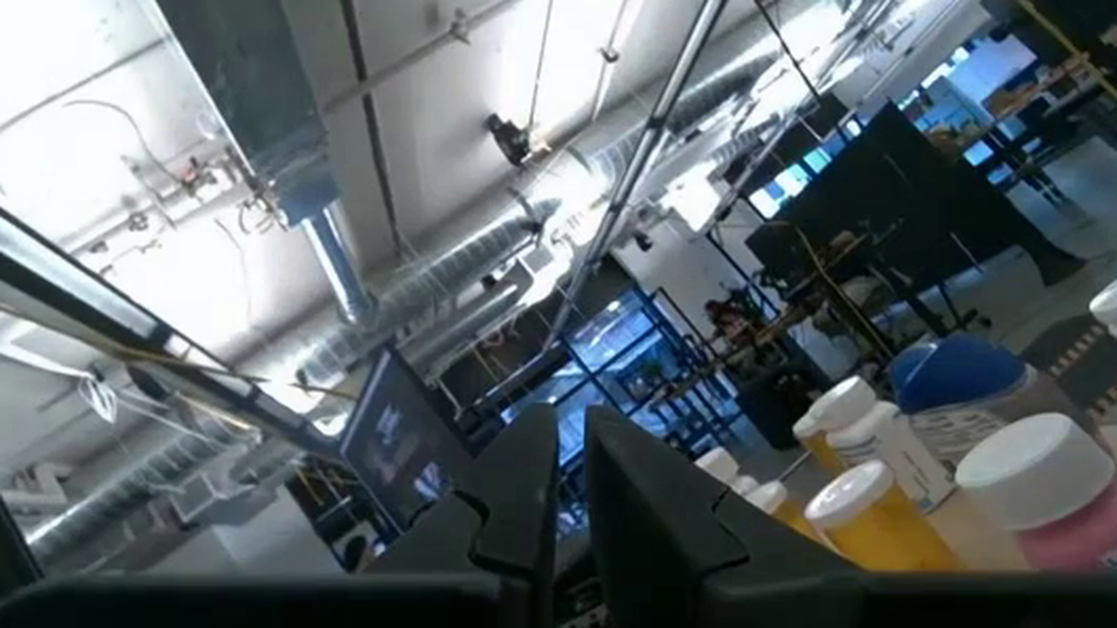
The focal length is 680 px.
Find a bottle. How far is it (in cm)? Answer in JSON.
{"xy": [1037, 477], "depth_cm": 20.1}
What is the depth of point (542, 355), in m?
4.864
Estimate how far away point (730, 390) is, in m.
4.710
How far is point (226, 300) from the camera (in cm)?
352.6
